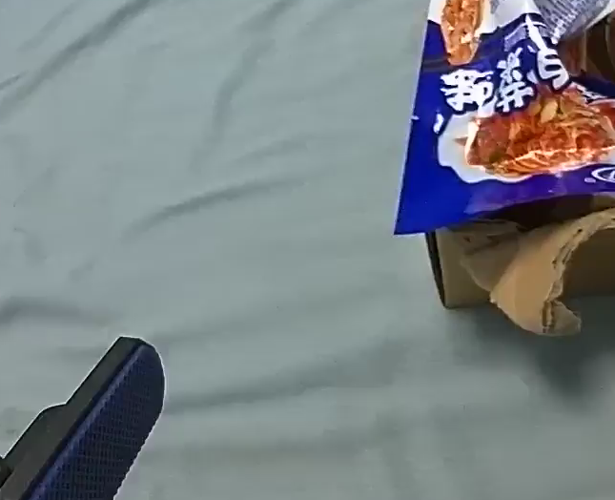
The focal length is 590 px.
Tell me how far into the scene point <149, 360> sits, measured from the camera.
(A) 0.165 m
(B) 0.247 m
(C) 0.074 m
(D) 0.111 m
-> D
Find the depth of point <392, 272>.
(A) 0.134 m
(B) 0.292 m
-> B
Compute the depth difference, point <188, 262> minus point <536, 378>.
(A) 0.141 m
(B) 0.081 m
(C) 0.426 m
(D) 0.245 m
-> B
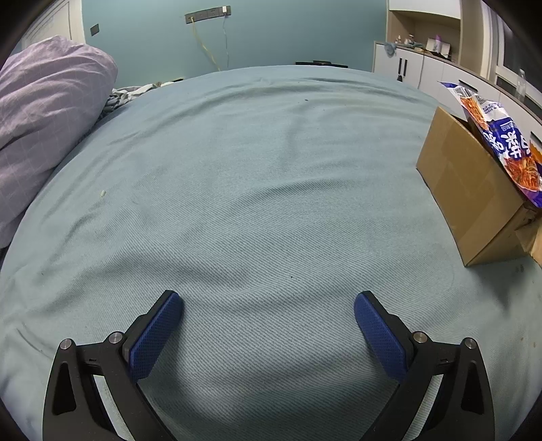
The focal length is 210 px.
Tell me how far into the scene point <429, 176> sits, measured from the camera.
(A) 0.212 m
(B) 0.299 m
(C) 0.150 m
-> C
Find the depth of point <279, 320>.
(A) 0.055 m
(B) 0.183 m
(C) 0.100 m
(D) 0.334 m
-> C
